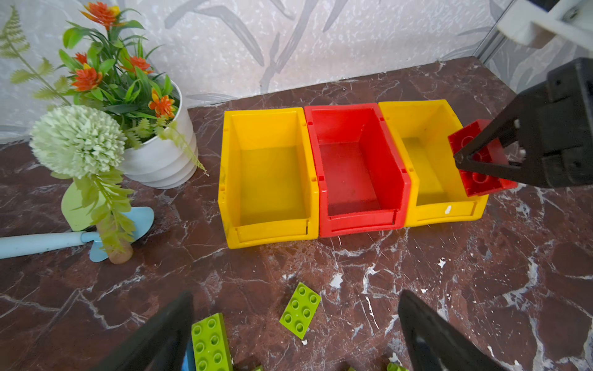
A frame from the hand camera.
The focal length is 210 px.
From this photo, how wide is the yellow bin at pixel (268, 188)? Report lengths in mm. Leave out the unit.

121

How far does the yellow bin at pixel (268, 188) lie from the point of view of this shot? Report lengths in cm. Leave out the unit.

34.1

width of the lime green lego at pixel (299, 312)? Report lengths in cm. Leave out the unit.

3.2

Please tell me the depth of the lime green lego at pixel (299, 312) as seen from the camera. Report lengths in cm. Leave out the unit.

24.8

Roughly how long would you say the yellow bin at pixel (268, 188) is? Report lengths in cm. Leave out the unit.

18.1

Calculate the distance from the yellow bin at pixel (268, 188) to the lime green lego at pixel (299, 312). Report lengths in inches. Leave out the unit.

6.7

